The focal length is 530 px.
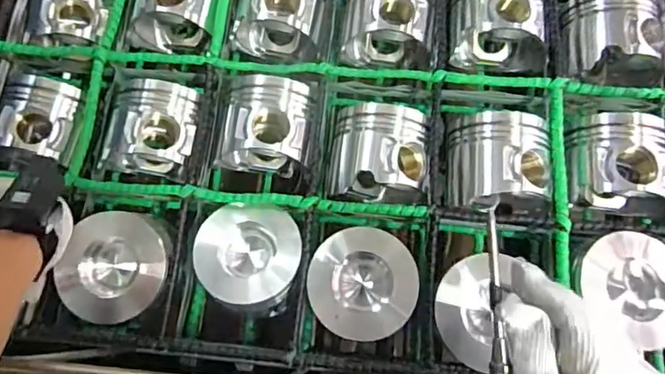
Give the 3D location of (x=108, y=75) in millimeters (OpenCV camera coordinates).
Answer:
(-273, -136, 642)

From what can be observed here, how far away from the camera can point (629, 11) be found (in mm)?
591

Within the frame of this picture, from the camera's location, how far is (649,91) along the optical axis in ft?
1.86

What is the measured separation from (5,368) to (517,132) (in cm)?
54.6

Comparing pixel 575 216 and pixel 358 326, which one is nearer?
pixel 358 326

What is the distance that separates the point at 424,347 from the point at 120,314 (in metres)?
0.34

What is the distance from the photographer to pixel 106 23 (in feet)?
2.05

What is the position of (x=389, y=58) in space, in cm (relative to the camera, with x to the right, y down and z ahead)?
(7.3, -16.6, 67.0)

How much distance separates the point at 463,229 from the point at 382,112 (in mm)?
170

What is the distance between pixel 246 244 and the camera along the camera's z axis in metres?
0.58

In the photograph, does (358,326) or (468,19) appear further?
(468,19)

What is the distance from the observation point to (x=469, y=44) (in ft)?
2.13

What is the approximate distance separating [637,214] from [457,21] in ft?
0.99

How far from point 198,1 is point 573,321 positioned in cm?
52.7

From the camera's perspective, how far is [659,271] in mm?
523

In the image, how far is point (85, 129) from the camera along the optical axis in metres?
0.59

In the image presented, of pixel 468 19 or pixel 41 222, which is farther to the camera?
pixel 468 19

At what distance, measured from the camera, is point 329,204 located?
1.819 feet

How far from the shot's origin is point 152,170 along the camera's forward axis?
64.1 cm

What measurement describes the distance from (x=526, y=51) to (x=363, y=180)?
0.27m

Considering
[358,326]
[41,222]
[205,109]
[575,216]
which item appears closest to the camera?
[41,222]

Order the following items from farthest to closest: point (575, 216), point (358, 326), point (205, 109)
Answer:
point (575, 216), point (205, 109), point (358, 326)

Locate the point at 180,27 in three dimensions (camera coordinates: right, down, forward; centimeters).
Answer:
(-20.5, -21.5, 70.3)
